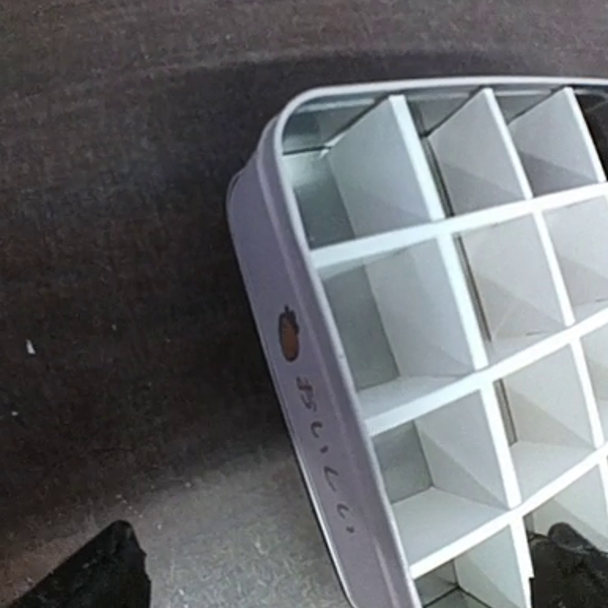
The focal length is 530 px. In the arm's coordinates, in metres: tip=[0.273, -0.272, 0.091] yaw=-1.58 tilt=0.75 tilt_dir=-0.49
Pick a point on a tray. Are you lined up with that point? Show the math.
Tray: at (432, 329)
Going straight down, the gripper lands at: (242, 491)
Error right in the image ≈ 0.051 m
Error up in the image ≈ 0.053 m
Image right, in the arm's axes = (cos(yaw), sin(yaw)) = (cos(-1.58), sin(-1.58)) = (-0.009, -1.000)
Image up, in the arm's axes = (-sin(yaw), cos(yaw)) = (1.000, -0.009)
Move = error right · image right + error up · image up = 0.051 · (-0.009, -1.000) + 0.053 · (1.000, -0.009) = (0.053, -0.051) m
New position = tip + move = (0.273, -0.272) + (0.053, -0.051) = (0.326, -0.323) m
Length of the move = √(0.053² + (-0.051)²) = 0.074 m
Lined up (within 0.02 m)? 0.074 ≥ 0.02, so no
